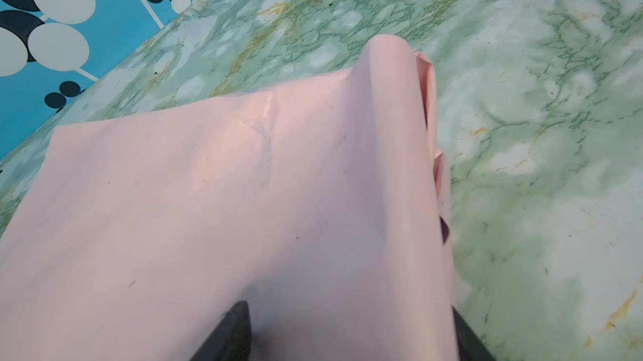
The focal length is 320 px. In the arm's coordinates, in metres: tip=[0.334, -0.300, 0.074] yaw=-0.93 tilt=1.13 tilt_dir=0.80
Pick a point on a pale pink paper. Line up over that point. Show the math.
Pale pink paper: at (274, 197)
Going straight down, the gripper lands at: (338, 320)
Gap right in the image ≈ -0.021 m
Gap up in the image ≈ 0.037 m
Image right, in the arm's axes = (cos(yaw), sin(yaw)) = (cos(-0.93), sin(-0.93)) = (0.598, -0.802)
Image up, in the arm's axes = (-sin(yaw), cos(yaw)) = (0.802, 0.598)
Move = gap right * image right + gap up * image up = -0.021 * (0.598, -0.802) + 0.037 * (0.802, 0.598) = (0.017, 0.039) m
Target = tip + move = (0.334, -0.300) + (0.017, 0.039) = (0.351, -0.261) m
Distance to move = sqrt(0.017^2 + 0.039^2) = 0.043 m
Already lined up (within 0.02 m)? 0.043 >= 0.02, so no
